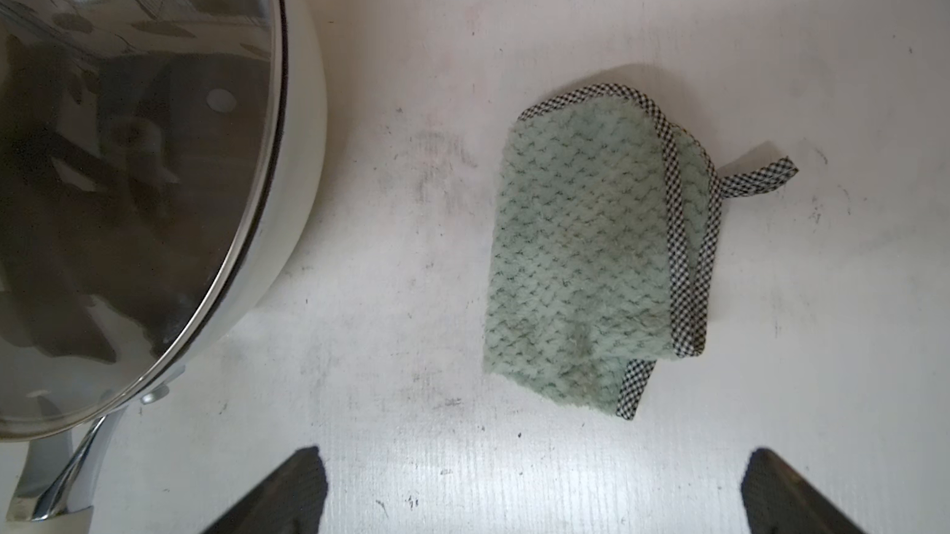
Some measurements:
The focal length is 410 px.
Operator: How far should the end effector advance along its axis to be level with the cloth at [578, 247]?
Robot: 0.125 meters
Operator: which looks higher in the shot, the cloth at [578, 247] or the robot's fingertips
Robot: the cloth at [578, 247]
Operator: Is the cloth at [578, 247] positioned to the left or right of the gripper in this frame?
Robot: right
